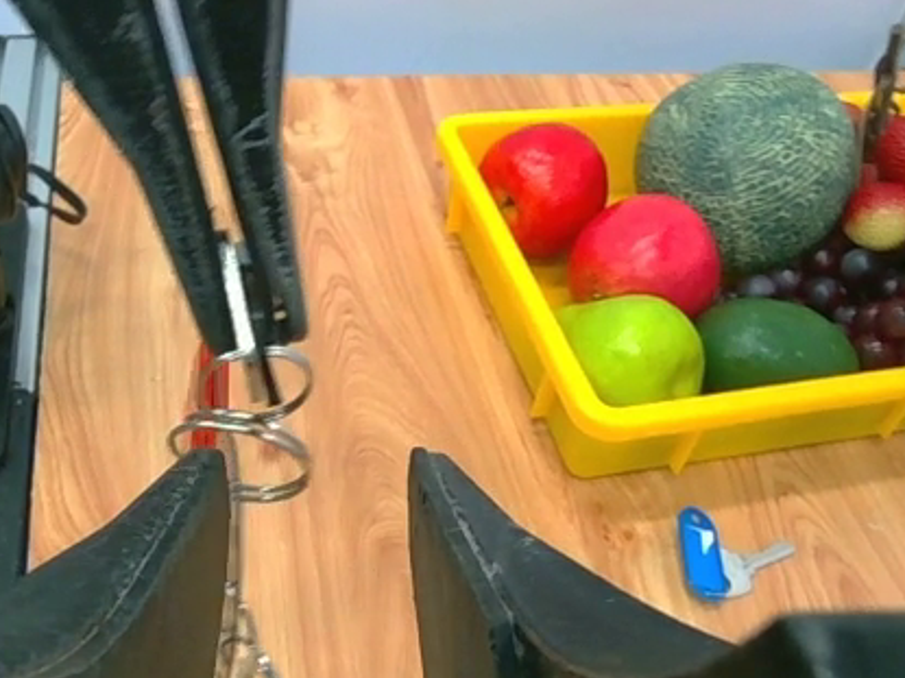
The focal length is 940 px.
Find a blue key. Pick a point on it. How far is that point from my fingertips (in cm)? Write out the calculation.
Where the fingertips would meet: at (289, 479), depth ≈ 14.9 cm
Blue key: at (705, 576), depth ≈ 42.6 cm
Ahead = object depth − fingertip depth = 42.6 − 14.9 = 27.7 cm
Right of the fingertips ≈ 17.9 cm
Down from the fingertips ≈ 7.9 cm
Straight-line distance = √(ahead² + right² + down²) = √(27.7² + 17.9² + 7.9²) = 33.9 cm
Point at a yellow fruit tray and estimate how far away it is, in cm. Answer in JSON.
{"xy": [864, 404], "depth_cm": 46.4}
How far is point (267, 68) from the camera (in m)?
0.113
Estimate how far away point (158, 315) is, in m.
0.526
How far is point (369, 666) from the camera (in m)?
0.395
